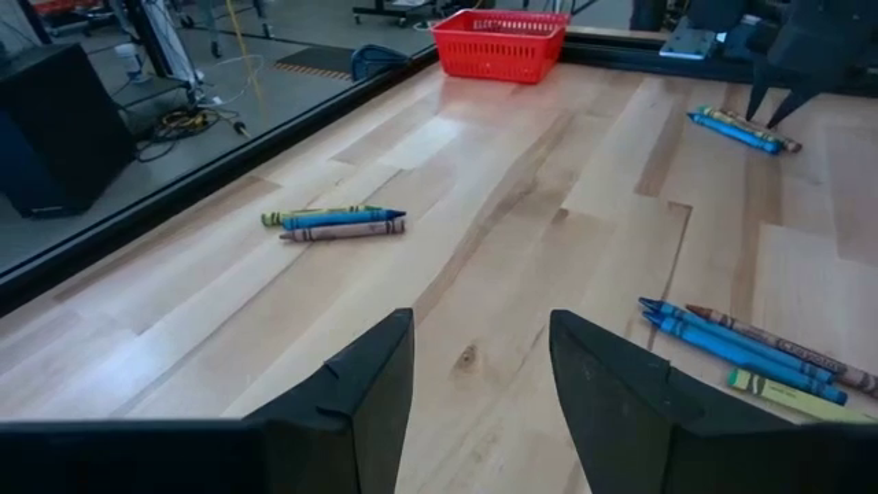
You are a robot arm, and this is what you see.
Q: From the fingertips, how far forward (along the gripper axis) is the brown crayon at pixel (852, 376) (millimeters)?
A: 80 mm.
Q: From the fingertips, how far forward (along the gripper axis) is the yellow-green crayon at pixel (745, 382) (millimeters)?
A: 81 mm.
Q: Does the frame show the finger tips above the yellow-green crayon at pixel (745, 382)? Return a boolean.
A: True.
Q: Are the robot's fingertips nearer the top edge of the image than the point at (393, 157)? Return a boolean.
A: False.
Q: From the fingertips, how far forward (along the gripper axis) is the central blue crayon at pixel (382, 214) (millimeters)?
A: 225 mm.
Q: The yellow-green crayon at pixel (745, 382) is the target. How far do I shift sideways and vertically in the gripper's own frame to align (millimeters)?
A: Right by 135 mm, down by 76 mm.
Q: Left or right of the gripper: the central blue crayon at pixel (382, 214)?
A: Left.
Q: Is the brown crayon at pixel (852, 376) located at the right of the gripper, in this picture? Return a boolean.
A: True
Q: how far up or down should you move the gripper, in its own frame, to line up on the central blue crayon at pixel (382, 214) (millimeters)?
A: Down by 33 mm.
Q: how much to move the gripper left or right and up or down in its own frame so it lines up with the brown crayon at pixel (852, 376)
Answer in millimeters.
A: Right by 184 mm, down by 72 mm.
